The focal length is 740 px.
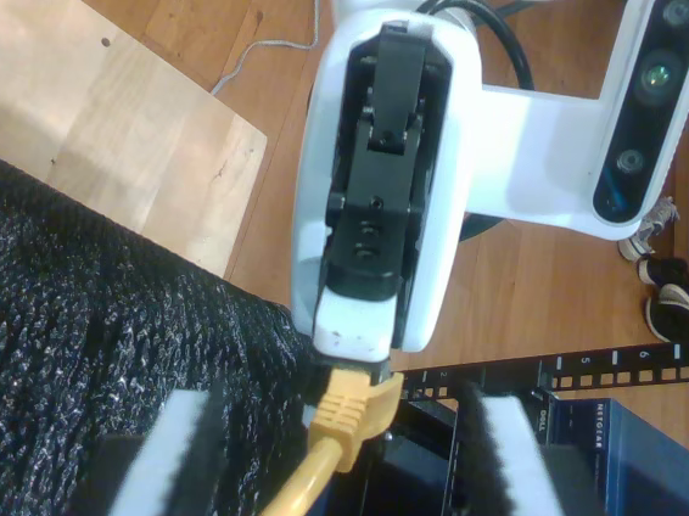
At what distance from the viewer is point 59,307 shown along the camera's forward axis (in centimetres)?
47.4

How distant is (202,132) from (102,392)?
11.21 inches

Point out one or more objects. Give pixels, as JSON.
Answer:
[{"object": "plug", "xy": [346, 410]}]

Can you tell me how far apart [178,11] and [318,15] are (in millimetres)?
430

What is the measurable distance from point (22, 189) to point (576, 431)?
401 millimetres

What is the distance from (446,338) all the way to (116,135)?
1.41 m

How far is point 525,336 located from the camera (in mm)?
2184

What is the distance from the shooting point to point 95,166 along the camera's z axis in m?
0.61

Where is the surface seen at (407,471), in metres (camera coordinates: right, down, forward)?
(0.057, 0.196, 0.686)

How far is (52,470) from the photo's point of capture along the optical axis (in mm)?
461

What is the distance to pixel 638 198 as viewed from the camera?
10.56 inches

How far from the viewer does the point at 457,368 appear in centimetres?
64.0

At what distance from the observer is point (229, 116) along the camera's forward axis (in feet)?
2.32

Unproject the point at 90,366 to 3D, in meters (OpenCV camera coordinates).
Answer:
(-0.163, 0.070, 0.482)

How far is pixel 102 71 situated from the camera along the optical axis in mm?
623

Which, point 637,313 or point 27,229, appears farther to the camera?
point 637,313

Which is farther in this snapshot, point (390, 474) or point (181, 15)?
point (181, 15)

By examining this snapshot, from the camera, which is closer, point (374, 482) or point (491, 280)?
point (374, 482)
